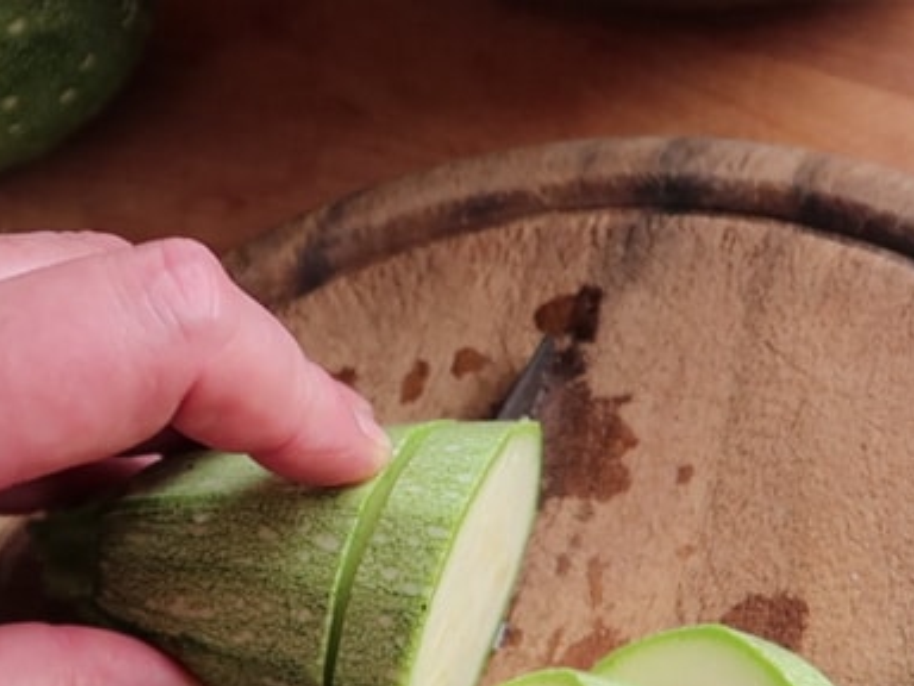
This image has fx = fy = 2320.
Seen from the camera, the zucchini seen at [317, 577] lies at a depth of 36 centimetres.
